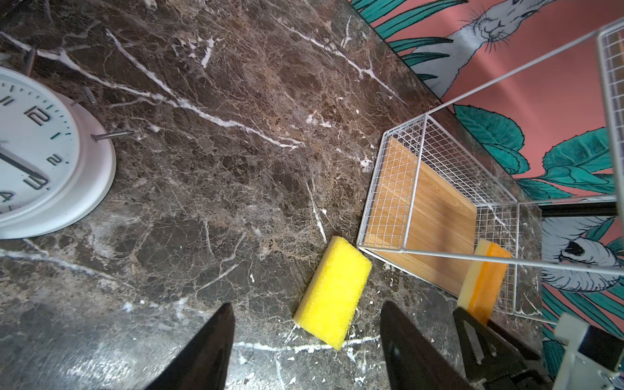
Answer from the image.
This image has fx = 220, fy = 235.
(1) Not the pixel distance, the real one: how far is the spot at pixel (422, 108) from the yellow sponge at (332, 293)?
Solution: Roughly 39.8cm in a straight line.
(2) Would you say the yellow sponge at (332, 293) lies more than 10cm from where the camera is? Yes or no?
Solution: Yes
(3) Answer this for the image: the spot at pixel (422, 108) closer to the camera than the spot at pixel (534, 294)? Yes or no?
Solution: Yes
